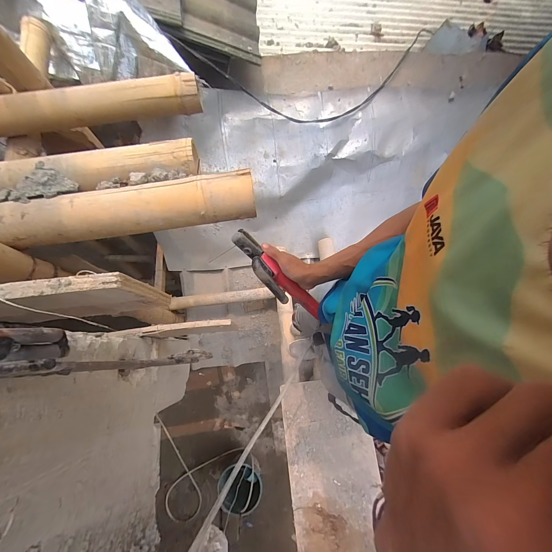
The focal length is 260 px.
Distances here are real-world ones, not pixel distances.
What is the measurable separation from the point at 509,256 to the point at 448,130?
158.4cm

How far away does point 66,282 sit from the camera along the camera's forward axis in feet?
0.68

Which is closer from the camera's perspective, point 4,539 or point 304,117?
point 4,539

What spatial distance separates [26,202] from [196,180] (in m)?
0.37

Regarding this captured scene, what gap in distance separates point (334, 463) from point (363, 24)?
108.94 inches

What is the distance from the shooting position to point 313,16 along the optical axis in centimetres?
183.2

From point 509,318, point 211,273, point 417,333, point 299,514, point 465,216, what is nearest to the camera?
point 509,318

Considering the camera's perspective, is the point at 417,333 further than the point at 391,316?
No

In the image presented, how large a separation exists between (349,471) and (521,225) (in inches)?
54.84

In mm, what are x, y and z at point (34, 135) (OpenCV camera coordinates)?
(-675, -393, 726)

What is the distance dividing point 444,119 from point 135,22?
4.715ft

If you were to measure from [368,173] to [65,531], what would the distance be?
1.61m

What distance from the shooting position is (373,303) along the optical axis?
14.31 inches

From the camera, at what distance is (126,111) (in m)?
0.70

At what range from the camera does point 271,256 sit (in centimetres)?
51.4

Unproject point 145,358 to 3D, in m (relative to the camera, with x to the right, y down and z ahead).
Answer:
(-0.284, 0.179, 0.564)

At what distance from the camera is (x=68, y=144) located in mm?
849

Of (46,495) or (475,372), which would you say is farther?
(46,495)

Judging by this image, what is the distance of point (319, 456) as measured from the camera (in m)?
1.22

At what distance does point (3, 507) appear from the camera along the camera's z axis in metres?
0.24

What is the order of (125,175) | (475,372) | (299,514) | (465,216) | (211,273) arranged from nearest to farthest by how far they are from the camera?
(475,372)
(465,216)
(125,175)
(299,514)
(211,273)

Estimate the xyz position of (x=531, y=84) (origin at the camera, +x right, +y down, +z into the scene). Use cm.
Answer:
(18.8, -14.1, 19.1)

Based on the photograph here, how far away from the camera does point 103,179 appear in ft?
1.97
